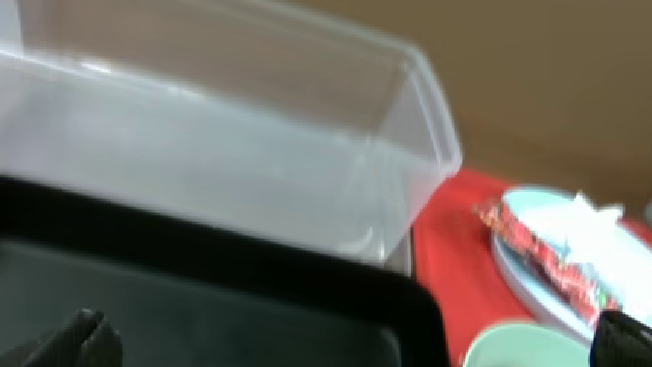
camera to the spot at pixel [5, 12] distance pls
A: 56 cm
B: 35 cm
B
The spot at pixel [279, 76] vs the spot at pixel [524, 255]: how much deeper into the scene is the first?
A: 9 cm
B: 7 cm
B
Report the depth value at the spot at pixel [262, 31].
A: 42 cm
B: 177 cm
C: 20 cm
D: 86 cm
A
In three-dimensional space, how far apart are the spot at pixel [122, 213] and the spot at pixel [405, 329]?
A: 18 cm
B: 8 cm
A
How far off is the spot at pixel [405, 329] from whoever took this picture?
A: 53 cm
B: 17 cm
C: 30 cm
C
What distance separates the spot at pixel [284, 364] from the camera?
A: 60 cm
B: 27 cm
C: 130 cm
D: 12 cm
B
How much distance lies between the spot at pixel [262, 31] and the spot at pixel [284, 364], point to point?
A: 16 cm
B: 6 cm
C: 27 cm
D: 10 cm
C
